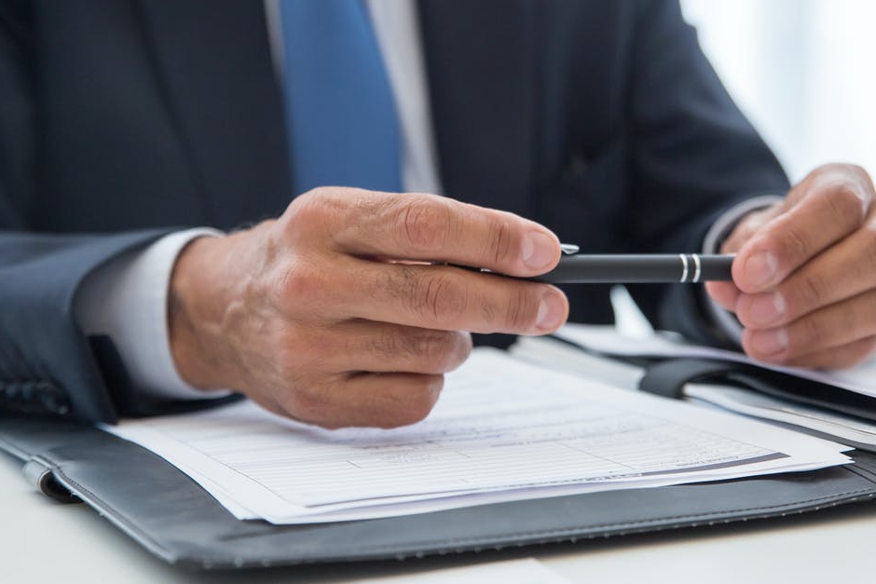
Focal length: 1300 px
The scene depth at the black pen at 635,268 is 50.9 cm.
The white paper at 470,450 is at a depth of 47.3 cm.
The spot at 607,359 is at a depth of 66.1 cm.
The camera's distance to the spot at 327,411 comes out to 50.7 cm.
The spot at 308,301 lies at roughly 48.2 cm from the camera.
The z-distance from the camera to the spot at 437,339 is 50.6 cm.
